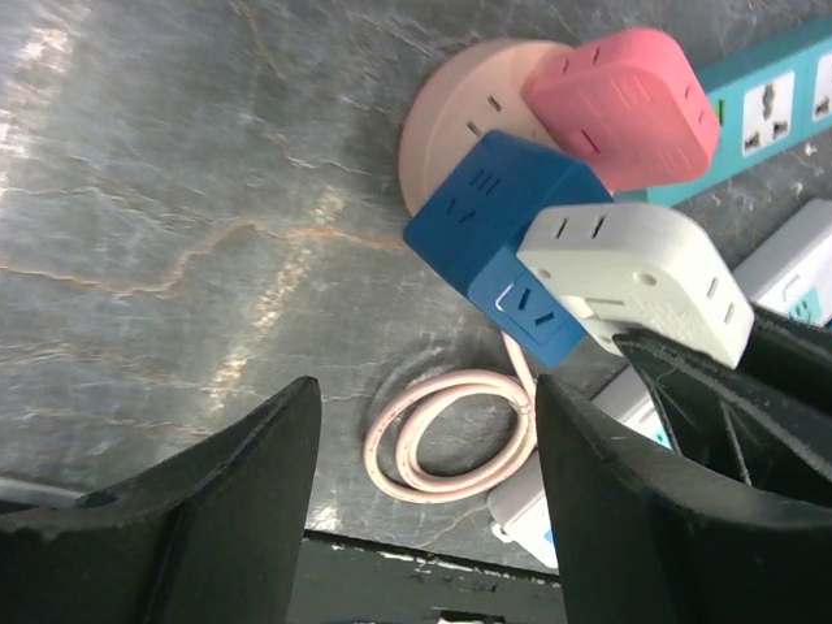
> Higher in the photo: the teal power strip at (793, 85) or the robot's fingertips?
The teal power strip at (793, 85).
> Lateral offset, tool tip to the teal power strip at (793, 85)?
7.3 inches to the right.
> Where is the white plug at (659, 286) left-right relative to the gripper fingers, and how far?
2.4 inches to the right.
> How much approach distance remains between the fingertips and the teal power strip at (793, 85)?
About 7.4 inches.
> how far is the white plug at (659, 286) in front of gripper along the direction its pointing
About 0.7 inches.
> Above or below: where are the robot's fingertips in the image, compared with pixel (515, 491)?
Above.
